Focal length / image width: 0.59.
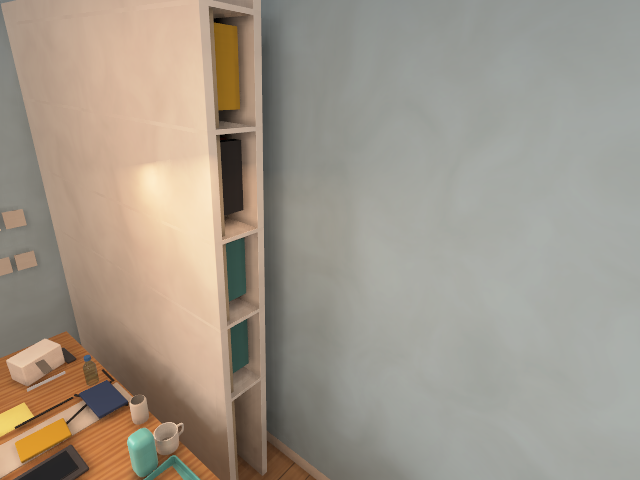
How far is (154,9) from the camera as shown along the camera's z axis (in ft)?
4.633

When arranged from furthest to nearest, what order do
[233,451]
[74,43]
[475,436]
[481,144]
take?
1. [233,451]
2. [74,43]
3. [475,436]
4. [481,144]

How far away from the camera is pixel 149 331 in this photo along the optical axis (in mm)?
2267

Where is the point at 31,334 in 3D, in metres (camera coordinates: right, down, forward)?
(-2.248, 0.736, 3.011)

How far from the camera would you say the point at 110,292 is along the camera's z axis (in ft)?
8.152

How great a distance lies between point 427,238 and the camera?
4.825 feet

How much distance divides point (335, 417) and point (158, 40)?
1967 millimetres

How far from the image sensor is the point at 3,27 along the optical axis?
240.5 cm

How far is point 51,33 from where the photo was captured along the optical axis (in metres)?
1.984

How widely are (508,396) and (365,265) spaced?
73.5 cm

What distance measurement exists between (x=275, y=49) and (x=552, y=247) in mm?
1333

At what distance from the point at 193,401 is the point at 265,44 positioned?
187.6cm

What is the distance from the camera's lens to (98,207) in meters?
2.227

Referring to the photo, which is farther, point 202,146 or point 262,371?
point 262,371

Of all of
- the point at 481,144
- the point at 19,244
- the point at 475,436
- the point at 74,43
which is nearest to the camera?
the point at 481,144

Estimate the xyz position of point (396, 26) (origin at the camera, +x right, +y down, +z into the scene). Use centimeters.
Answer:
(26.2, -73.0, 132.2)

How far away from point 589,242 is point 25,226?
3350 mm

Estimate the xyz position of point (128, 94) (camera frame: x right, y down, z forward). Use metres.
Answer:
(-0.835, -0.634, 1.685)

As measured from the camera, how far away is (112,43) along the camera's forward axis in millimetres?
1651

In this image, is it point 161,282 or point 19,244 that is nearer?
point 161,282

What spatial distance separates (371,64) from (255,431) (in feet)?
6.795

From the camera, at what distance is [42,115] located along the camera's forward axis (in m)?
2.368
